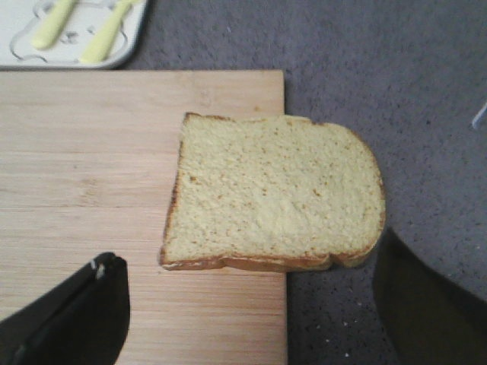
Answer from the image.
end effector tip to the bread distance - 0.139 m
